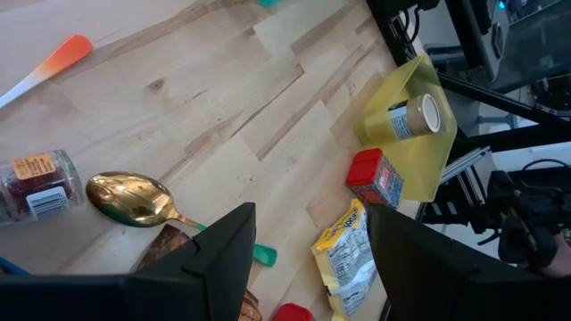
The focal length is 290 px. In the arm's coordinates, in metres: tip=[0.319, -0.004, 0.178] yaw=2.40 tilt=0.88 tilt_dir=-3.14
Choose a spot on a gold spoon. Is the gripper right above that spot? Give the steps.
Gold spoon: pixel (129, 198)
Going straight down, the gripper lands at: (159, 218)
Error right in the image ≈ -0.024 m
Error up in the image ≈ 0.016 m
Image right, in the arm's axes = (cos(yaw), sin(yaw)) = (cos(2.40), sin(2.40)) = (-0.737, 0.675)
Image up, in the arm's axes = (-sin(yaw), cos(yaw)) = (-0.675, -0.737)
Move = error right × image right + error up × image up = -0.024 × (-0.737, 0.675) + 0.016 × (-0.675, -0.737) = (0.007, -0.028) m
Target = tip + move = (0.319, -0.004) + (0.007, -0.028) = (0.326, -0.032) m
Distance to move = √(0.007² + (-0.028)²) = 0.029 m
Lined up (within 0.02 m)? 0.029 ≥ 0.02, so no
